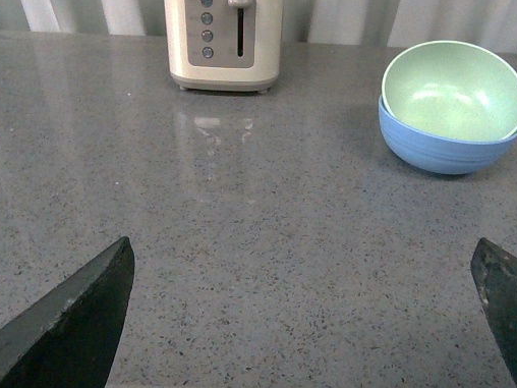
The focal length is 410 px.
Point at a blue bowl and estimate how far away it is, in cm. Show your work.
Pixel: (432, 153)
Endpoints: (380, 128), (500, 156)
Span in pixels = sqrt((500 - 380)**2 + (156 - 128)**2) = 123 px
True span ~ 11.0 cm
Distance = focal length * true span / span in pixels = 410 * 11.0 / 123 = 36.7 cm
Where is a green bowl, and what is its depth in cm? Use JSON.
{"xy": [450, 89], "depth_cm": 43.5}
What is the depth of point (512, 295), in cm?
8.5
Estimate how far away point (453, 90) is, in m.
0.434
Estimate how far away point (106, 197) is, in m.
0.357
